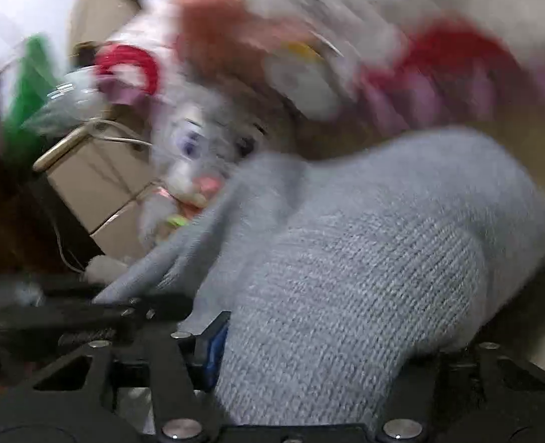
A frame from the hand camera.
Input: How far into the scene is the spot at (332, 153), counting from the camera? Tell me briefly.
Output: It's about 47.8 centimeters away.
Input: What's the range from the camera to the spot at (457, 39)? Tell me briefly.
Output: About 25.1 centimeters.
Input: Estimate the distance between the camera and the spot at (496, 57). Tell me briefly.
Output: The depth is 23.4 centimeters.
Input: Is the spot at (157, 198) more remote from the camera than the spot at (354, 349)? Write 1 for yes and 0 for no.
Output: 1
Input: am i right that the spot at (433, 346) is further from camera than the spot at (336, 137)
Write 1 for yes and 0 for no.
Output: 0
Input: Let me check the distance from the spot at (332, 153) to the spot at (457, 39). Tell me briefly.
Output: About 24.6 centimeters.
